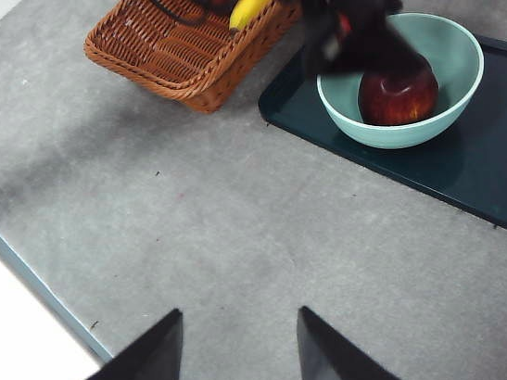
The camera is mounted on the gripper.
offset from gripper axis to the red round fruit - Right: 11.8 centimetres; up: 4.8 centimetres.
